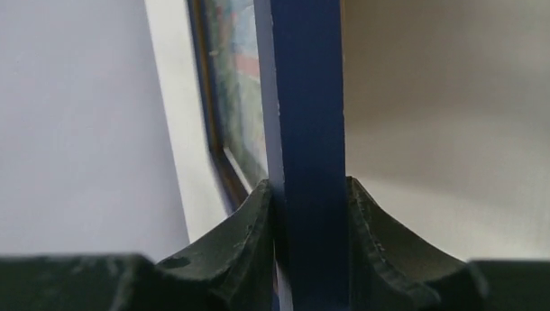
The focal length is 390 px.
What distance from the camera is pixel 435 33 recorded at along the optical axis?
0.17 metres

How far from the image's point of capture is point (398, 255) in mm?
75

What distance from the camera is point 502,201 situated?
162mm

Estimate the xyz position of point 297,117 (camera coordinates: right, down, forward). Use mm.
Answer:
(6, -10, 102)

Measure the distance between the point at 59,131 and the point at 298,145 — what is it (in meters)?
0.64

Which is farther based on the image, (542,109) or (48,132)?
(48,132)

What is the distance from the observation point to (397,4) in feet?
0.60

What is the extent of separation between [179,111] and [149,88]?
114 millimetres

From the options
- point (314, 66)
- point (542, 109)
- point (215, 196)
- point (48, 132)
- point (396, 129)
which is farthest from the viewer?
point (48, 132)

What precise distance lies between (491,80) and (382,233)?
102 mm

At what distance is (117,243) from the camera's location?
0.73m

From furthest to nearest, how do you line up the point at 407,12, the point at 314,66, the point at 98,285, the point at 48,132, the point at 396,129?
the point at 48,132
the point at 396,129
the point at 407,12
the point at 314,66
the point at 98,285

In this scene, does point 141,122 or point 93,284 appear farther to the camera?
point 141,122

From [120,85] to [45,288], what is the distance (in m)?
0.67

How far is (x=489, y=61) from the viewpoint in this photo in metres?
0.15

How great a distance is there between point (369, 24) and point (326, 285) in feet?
0.47

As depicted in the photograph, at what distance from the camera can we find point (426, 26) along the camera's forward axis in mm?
172

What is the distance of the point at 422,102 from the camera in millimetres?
185

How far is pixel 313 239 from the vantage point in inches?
4.36

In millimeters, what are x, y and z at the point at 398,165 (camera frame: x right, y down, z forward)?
(69, 6, 212)

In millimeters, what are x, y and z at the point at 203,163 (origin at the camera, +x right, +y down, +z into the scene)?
(-97, 11, 553)

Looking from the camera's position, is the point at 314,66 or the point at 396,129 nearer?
the point at 314,66

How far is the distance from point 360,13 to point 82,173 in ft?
1.96
